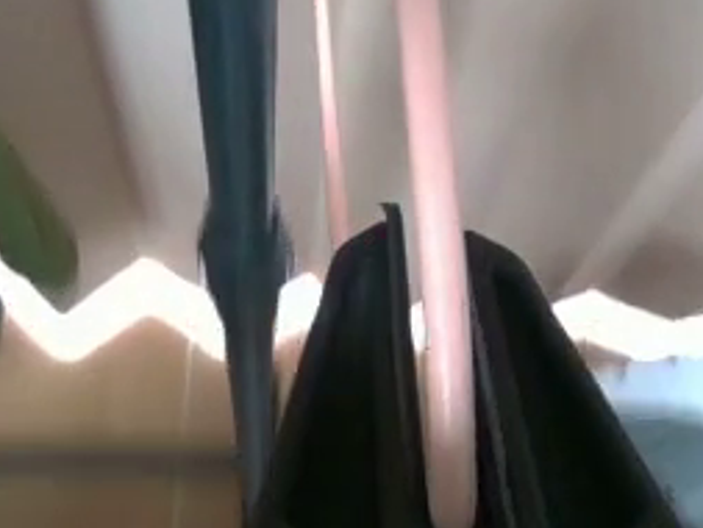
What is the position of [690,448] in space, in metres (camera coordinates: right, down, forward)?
(0.331, 0.181, 0.871)

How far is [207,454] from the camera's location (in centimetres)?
100.3

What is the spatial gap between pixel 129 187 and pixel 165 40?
245 mm

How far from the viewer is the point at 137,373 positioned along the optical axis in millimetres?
1019

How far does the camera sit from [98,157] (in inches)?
31.91

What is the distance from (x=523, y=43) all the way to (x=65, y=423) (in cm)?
64.0

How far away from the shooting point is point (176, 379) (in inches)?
40.33

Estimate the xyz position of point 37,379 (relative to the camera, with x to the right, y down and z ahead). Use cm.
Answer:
(-35.0, 12.9, 100.0)

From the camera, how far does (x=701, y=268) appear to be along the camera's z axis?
0.974 meters

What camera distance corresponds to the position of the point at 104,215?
0.925m

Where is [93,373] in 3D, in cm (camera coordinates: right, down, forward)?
(-29.1, 12.4, 101.2)

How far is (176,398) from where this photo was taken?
3.341 ft

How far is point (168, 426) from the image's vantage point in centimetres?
100.7

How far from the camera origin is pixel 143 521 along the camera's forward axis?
3.197 feet
